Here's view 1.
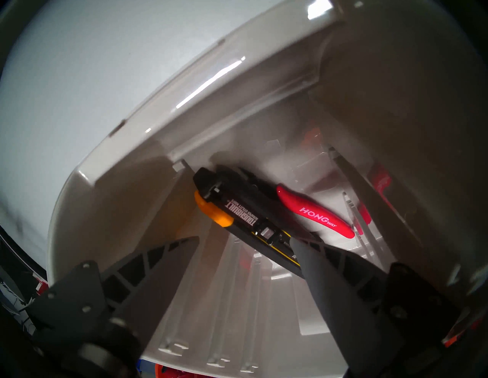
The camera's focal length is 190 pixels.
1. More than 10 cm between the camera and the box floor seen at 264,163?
Yes
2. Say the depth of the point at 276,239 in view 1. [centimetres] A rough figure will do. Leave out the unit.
15
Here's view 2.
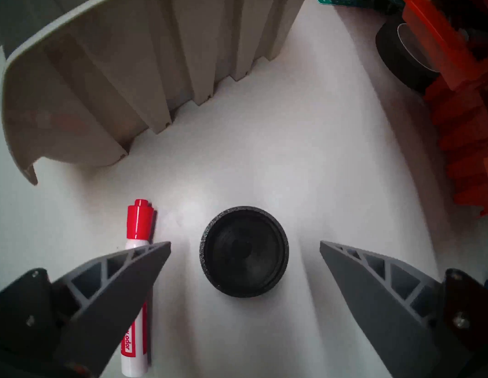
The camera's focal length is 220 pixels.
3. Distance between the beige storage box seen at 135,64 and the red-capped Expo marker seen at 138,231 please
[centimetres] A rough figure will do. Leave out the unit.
10
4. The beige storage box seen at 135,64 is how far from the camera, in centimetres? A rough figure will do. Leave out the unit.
10
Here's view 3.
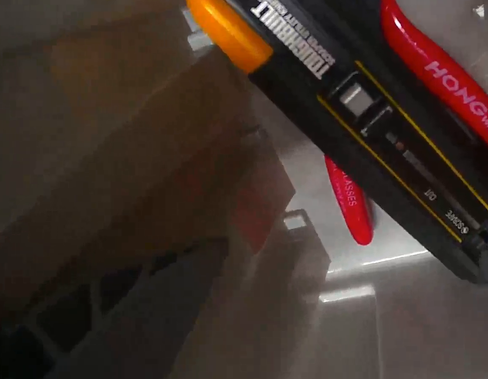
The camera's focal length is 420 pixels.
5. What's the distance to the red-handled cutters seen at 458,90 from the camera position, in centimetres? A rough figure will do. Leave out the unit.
13
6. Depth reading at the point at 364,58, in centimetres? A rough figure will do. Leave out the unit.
12
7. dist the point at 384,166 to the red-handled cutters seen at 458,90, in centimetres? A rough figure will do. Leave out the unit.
4
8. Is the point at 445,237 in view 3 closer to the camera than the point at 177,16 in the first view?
No
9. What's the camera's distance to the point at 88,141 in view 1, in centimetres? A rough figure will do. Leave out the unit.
14
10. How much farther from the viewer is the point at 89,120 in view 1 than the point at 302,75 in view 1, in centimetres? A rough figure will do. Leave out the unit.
3
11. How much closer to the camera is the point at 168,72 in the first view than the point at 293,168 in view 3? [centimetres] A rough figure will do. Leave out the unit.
7
